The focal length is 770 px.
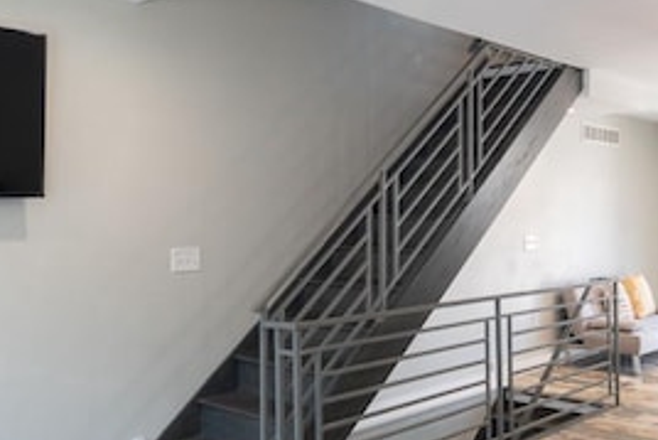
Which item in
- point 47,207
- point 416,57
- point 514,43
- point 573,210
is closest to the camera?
point 47,207

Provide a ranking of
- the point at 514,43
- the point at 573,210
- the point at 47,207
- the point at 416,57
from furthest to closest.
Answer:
1. the point at 573,210
2. the point at 416,57
3. the point at 514,43
4. the point at 47,207

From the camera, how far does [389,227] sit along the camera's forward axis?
17.0 ft

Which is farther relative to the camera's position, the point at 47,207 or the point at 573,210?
the point at 573,210

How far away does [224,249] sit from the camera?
4538mm

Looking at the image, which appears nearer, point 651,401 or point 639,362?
point 651,401

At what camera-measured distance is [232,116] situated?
4.55m

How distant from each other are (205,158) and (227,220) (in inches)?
15.0

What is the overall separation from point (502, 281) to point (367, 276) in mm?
2445

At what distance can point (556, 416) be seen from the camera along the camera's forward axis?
16.6 ft

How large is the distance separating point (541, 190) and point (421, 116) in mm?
1908

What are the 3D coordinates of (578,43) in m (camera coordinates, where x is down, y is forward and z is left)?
(-1.14, 4.79, -1.61)

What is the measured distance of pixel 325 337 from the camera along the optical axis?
4.46 m

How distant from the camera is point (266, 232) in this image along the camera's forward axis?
15.7 feet

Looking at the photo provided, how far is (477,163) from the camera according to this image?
519 centimetres

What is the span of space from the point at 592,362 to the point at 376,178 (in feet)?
9.74

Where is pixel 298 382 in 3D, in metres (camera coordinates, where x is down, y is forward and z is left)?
(0.71, 3.45, 0.12)

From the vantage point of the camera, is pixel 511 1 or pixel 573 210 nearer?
pixel 511 1

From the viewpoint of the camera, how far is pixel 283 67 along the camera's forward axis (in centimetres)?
485

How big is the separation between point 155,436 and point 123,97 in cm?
179

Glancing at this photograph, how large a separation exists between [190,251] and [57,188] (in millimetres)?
807

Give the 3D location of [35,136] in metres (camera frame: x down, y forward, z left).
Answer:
(-0.38, 3.68, 1.31)

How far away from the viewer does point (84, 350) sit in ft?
13.0
